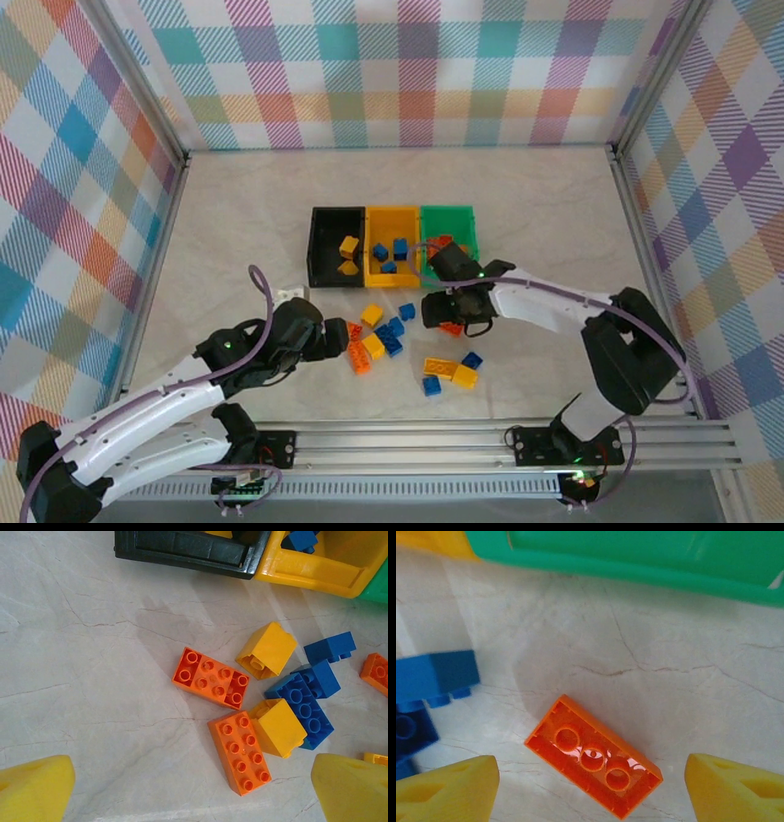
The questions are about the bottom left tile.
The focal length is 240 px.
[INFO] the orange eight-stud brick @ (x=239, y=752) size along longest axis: 6.3 cm
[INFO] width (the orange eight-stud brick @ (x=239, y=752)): 3.5 cm
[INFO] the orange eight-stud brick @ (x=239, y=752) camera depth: 19.7 cm
